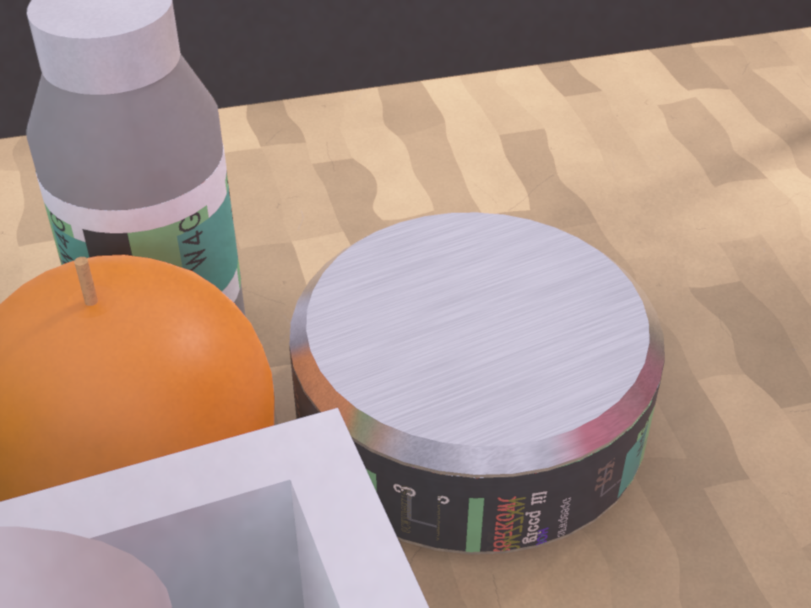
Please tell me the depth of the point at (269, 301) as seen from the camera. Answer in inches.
11.9

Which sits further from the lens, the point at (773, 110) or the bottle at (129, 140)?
point at (773, 110)

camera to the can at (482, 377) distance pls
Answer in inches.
9.1

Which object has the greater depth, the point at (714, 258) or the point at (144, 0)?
point at (714, 258)

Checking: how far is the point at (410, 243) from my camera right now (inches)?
10.4

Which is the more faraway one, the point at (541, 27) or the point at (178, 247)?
point at (541, 27)

